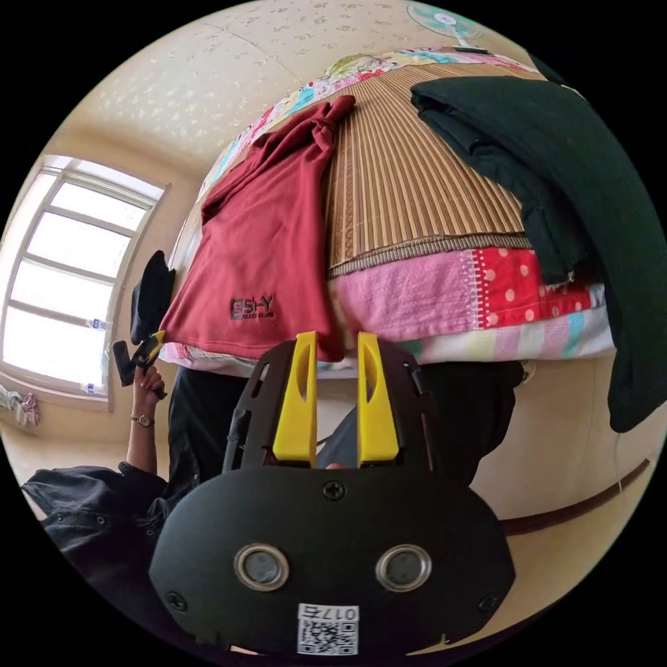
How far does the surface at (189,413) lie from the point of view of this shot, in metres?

That's 0.399 m.

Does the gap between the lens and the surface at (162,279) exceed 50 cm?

Yes.

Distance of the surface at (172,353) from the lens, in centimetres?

Approximately 50.6 cm.

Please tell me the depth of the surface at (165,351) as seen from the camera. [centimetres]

That's 59.5 cm.

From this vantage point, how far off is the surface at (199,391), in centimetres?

Depth: 43.1 cm.

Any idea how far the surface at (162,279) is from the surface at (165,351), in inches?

Approximately 14.4 in.

